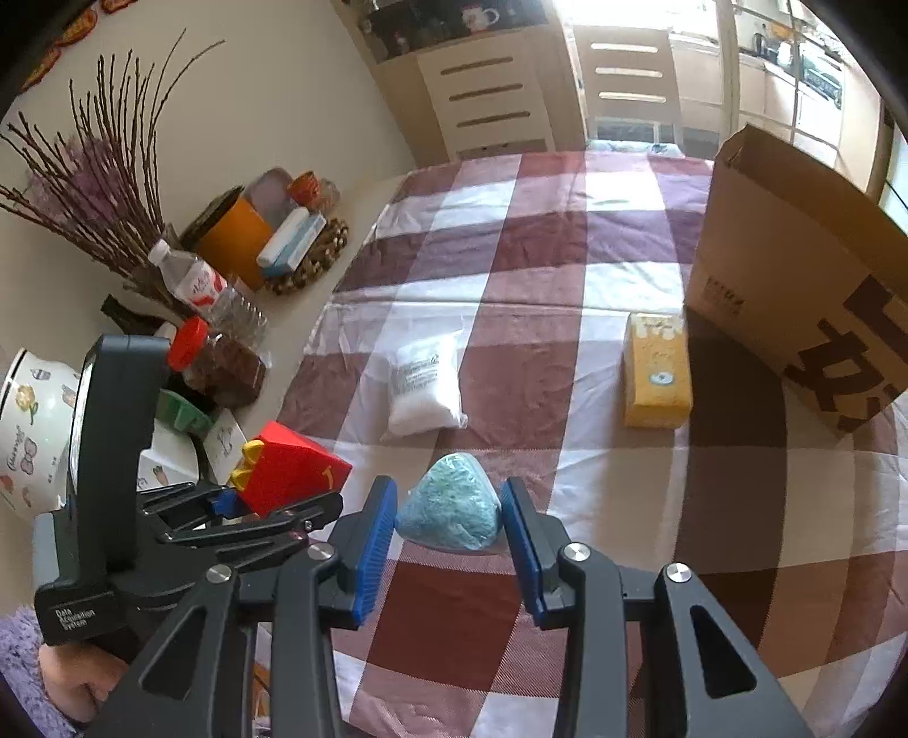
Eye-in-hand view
Question: With col = int(2 * x / width), which index would the red toy get, column 0 or column 1?
Answer: column 0

Question: Going sideways from the right border of the picture to the red toy, would the path cross the white packet @ (424, 388)'s horizontal position?
Answer: yes

Question: Flicking between left and right images of a stereo camera here, which would appear to jump more: the red toy or the white packet @ (424, 388)?
Answer: the red toy

